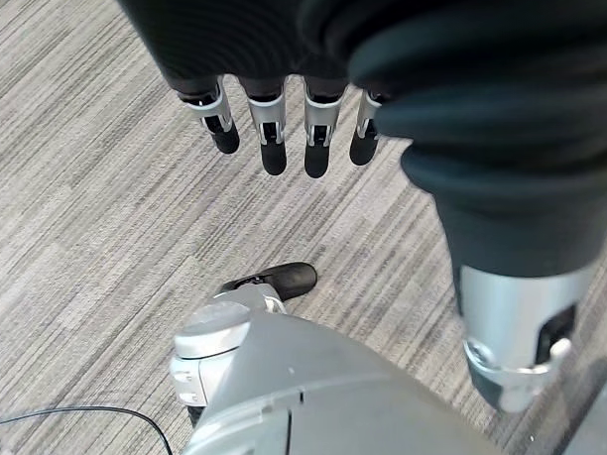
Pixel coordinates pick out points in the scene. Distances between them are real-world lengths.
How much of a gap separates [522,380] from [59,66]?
2.870ft

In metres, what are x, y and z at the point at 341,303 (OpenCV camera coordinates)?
(0.070, 0.140, 0.562)

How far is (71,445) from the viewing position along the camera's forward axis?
51.3 centimetres

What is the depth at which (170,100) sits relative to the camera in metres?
0.642

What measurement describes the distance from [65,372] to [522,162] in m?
0.708

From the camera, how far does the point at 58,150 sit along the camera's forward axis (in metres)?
0.616

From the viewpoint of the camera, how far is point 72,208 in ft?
1.947

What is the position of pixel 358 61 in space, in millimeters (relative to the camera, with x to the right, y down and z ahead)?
(9, -28, 54)

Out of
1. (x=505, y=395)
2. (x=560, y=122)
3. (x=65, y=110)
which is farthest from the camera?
(x=65, y=110)

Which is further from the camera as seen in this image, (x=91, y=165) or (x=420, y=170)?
(x=91, y=165)

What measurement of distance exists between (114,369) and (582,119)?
0.670 metres

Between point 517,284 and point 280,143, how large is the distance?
0.457 feet

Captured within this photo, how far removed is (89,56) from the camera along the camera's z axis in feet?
2.161

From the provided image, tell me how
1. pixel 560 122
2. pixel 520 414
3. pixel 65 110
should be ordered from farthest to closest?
pixel 65 110 > pixel 520 414 > pixel 560 122

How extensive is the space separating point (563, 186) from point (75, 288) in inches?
27.19

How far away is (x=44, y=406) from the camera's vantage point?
0.525 meters

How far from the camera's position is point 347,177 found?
24.31 inches

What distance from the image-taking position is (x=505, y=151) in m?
0.070

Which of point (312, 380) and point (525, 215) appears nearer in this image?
point (525, 215)

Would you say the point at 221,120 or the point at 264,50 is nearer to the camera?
the point at 264,50

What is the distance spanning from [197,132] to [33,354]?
49.5 centimetres

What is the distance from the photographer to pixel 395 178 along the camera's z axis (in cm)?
62.0

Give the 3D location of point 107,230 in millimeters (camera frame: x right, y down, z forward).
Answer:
(-362, 6, 586)
